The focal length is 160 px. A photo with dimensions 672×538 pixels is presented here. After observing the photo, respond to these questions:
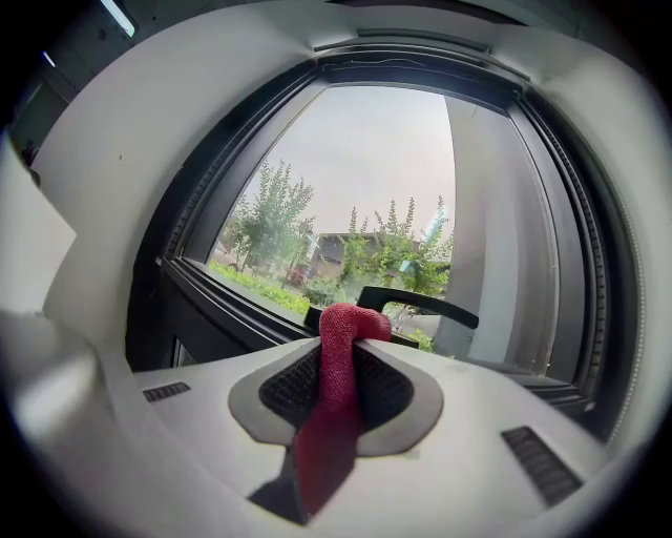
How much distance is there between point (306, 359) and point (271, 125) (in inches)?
18.57

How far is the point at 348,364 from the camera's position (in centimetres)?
9.0

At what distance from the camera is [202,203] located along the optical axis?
0.739 feet

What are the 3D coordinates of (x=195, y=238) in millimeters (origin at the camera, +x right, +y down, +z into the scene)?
(-266, -47, 233)

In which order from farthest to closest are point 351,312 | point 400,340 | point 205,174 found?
point 205,174 > point 400,340 > point 351,312

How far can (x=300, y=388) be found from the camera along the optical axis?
72 mm

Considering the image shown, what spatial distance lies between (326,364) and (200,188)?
333mm

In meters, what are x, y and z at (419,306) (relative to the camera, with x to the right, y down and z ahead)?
(0.080, 0.043, 0.146)

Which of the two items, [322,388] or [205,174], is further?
[205,174]

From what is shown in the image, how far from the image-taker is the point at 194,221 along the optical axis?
0.730 ft

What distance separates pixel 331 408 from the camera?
7.8 centimetres

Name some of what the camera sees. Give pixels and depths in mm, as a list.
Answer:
- cloth [351, 321]: 102 mm
- handle [420, 302]: 145 mm

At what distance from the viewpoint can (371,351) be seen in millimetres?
82

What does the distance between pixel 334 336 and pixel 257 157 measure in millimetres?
407

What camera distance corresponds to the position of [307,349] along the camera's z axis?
86mm

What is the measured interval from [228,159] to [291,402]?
0.381 metres

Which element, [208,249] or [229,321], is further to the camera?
[208,249]

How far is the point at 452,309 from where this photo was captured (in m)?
0.135
